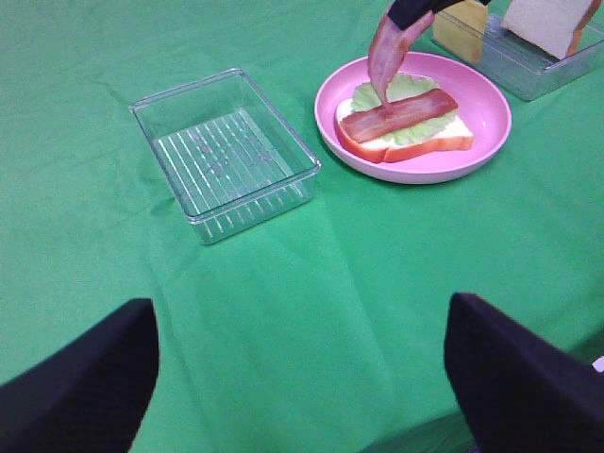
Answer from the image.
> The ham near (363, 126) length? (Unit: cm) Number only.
12.6
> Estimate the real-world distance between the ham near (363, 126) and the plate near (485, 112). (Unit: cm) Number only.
14.7
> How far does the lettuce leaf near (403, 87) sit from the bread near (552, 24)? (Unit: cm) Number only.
22.6
